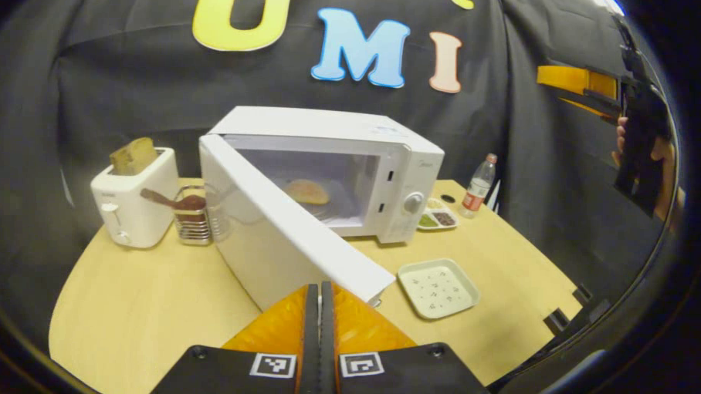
Compare the spot at pixel (312,106) with the spot at pixel (506,149): which one is closer to the camera?
the spot at pixel (312,106)
What's the depth of the spot at pixel (190,294) in this frame, in cm?
34.3 cm
Which sits further from the lens, the spot at pixel (359,267) or the spot at pixel (452,19)?
the spot at pixel (452,19)
what is distance of the spot at pixel (309,0) to the camera
(Unit: cm)
54.9 cm
distance from camera to the spot at pixel (182,203), in cm?
40.4 cm
Find the real distance, not the image one, between the spot at pixel (359,267) and the spot at pixel (312,106). (Unit: cm)
73.8 cm
